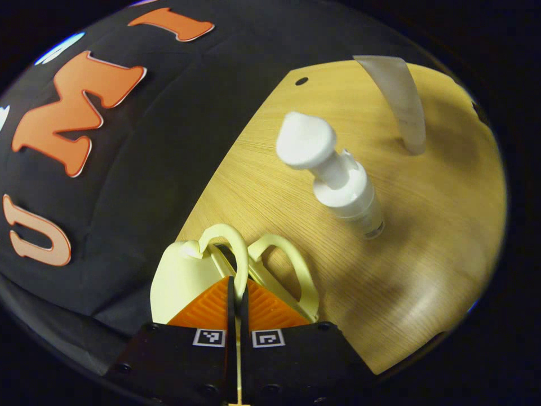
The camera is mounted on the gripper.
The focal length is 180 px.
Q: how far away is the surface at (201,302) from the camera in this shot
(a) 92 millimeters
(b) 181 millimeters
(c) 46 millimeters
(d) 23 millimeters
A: a
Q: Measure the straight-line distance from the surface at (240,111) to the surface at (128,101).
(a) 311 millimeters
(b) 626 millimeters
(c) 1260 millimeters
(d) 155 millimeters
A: a
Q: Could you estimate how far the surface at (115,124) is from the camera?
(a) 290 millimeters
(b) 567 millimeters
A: a
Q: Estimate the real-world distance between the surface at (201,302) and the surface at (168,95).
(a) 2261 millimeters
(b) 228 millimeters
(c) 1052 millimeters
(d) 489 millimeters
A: d
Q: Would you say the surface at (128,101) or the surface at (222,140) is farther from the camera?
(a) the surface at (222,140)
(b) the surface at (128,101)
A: a
